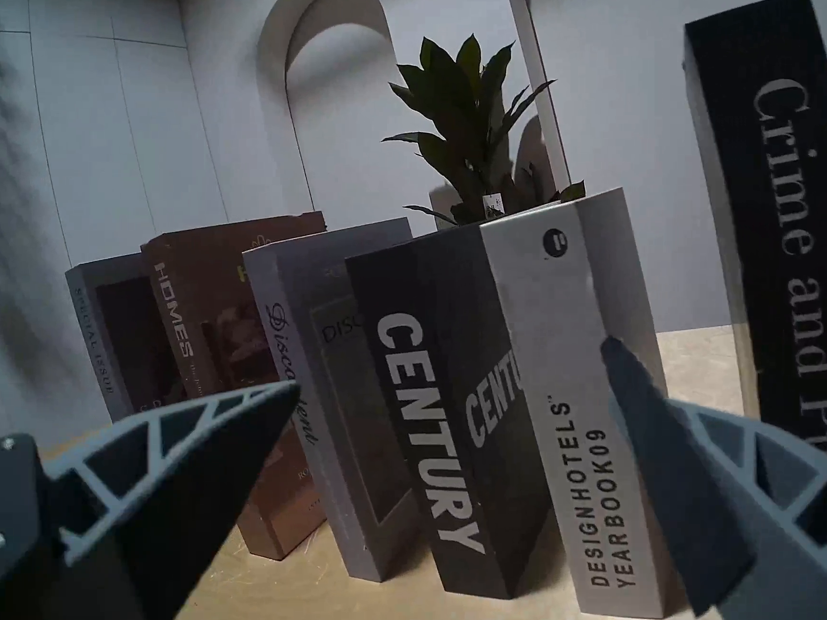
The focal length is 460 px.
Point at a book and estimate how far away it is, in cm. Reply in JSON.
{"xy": [300, 282], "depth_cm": 29.4}
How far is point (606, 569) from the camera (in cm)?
22.1
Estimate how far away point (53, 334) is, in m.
1.602
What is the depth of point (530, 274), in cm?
20.9
